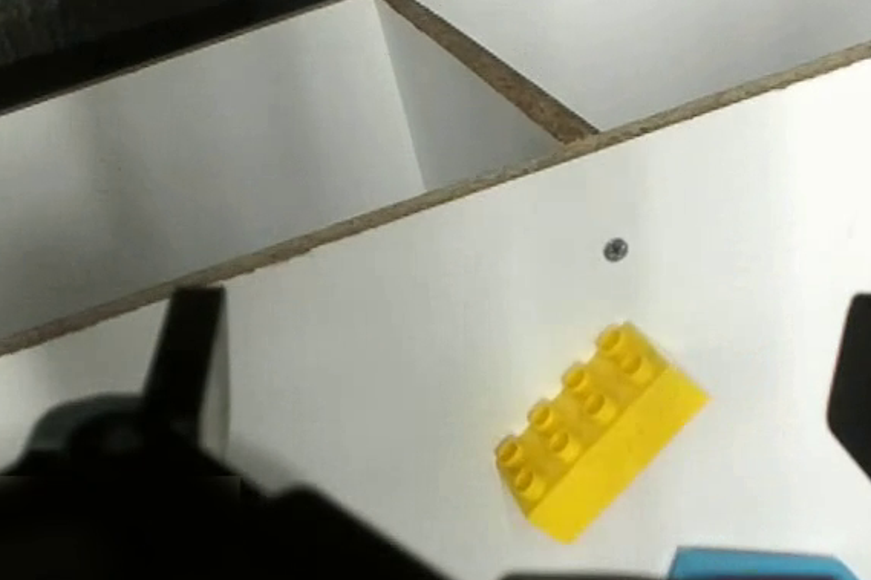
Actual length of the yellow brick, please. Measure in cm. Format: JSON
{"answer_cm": 7.3}

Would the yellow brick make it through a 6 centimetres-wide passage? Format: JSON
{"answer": true}

